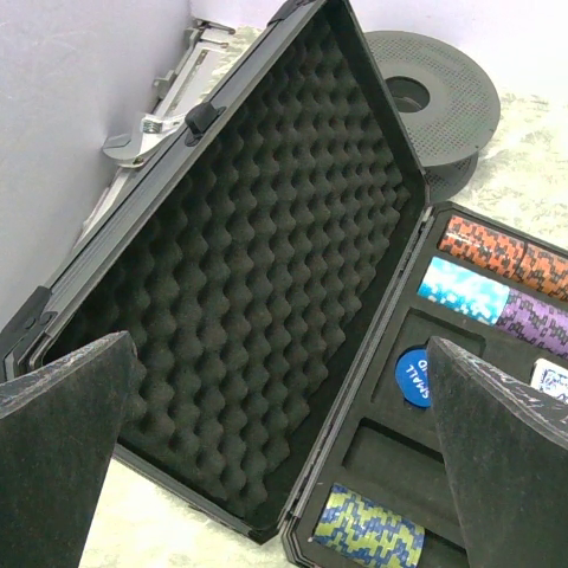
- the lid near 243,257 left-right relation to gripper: left
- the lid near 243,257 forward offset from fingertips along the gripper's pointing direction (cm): 14.4
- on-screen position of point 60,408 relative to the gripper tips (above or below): below
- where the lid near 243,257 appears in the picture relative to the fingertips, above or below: above
